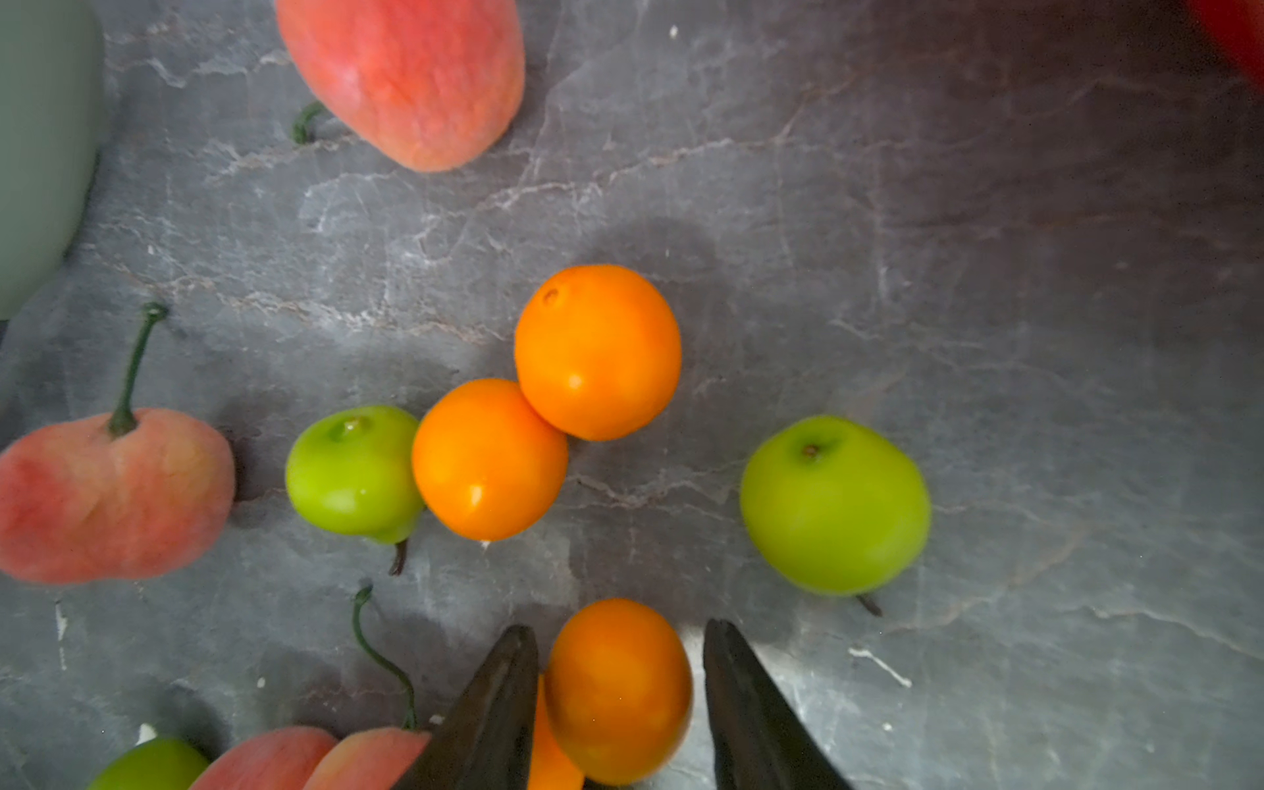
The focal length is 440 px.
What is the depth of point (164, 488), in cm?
10.4
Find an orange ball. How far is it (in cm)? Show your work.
Position in the image: (599, 333)
Edges: (515, 352), (681, 352)
Size in the image = 681 - 515 = 166 px
Real size ~ 3.2 cm
Distance = focal length * real size / size in the image = 440 * 3.2 / 166 = 8.5 cm
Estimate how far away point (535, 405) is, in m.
0.087
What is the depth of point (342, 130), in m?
0.113
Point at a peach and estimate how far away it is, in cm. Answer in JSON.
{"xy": [415, 70], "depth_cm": 7.3}
